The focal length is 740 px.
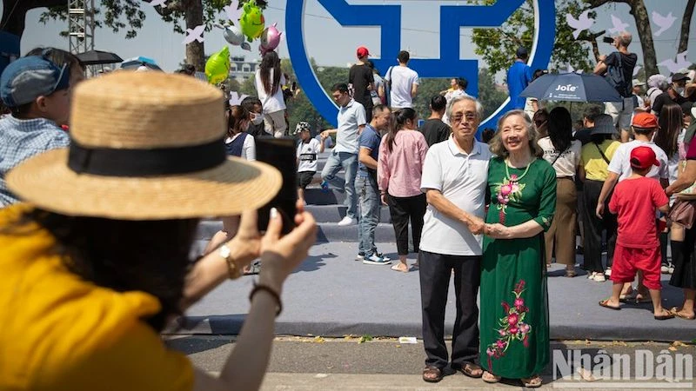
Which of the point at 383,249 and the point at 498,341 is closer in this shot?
the point at 498,341

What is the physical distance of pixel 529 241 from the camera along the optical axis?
16.2 ft

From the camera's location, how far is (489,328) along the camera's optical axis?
5004 millimetres

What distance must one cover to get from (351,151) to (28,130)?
6.10 m

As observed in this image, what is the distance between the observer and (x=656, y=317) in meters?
6.30

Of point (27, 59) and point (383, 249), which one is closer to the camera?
point (27, 59)

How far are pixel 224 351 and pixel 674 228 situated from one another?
3997 millimetres

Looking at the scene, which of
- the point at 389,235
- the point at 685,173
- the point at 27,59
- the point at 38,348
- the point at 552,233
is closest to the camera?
the point at 38,348

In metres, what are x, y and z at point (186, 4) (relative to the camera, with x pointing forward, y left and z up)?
(17.45, 3.82, 4.52)

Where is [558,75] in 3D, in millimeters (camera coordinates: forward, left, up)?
(8953, -2559, 1462)

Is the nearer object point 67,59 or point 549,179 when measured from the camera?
point 67,59

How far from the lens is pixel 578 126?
45.5 ft

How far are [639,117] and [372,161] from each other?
2923 millimetres

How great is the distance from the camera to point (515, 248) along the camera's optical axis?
16.1 ft

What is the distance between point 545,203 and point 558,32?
2083 cm

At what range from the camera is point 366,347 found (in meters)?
5.80

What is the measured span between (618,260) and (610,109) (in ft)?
17.5

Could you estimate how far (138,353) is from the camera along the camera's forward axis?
129 cm

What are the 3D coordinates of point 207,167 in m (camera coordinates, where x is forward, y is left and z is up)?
(1.50, 0.29, 0.06)

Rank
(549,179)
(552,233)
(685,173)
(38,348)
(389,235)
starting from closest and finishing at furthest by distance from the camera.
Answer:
(38,348) → (549,179) → (685,173) → (552,233) → (389,235)

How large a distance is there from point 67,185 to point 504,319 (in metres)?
3.98

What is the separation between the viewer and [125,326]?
4.22ft

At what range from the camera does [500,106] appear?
13.0 m
